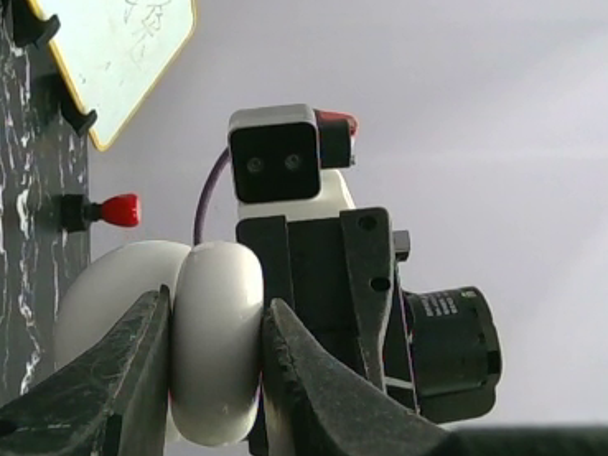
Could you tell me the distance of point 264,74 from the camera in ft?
2.749

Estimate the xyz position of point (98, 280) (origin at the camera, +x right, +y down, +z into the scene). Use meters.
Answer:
(-0.052, 0.013, 0.158)

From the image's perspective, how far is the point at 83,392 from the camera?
0.087 metres

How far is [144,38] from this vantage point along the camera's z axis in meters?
0.685

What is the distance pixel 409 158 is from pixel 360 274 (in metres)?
0.596

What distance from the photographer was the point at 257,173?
0.305 m

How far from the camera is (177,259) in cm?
16.2

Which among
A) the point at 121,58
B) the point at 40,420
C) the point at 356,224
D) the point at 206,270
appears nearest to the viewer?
the point at 40,420

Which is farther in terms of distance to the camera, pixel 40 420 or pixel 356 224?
pixel 356 224

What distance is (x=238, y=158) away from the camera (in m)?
0.301

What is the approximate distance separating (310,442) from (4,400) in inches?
17.71

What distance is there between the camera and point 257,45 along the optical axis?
84.1 centimetres

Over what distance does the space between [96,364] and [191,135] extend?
2.443ft

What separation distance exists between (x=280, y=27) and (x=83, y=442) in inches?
32.71

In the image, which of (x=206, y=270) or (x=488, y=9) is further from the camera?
(x=488, y=9)

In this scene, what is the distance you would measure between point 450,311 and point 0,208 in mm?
332

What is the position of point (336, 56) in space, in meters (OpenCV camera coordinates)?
(0.041, -0.222, 0.849)

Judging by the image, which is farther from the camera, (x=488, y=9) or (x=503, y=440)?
(x=488, y=9)

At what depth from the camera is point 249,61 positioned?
0.838 meters

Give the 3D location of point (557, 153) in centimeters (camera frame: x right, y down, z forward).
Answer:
(31.5, -9.3, 85.3)

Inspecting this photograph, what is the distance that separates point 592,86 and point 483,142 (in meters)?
0.158

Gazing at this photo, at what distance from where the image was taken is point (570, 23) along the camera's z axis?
877 mm

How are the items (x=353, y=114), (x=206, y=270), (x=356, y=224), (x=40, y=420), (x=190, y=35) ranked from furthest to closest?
(x=353, y=114) > (x=190, y=35) > (x=356, y=224) > (x=206, y=270) > (x=40, y=420)
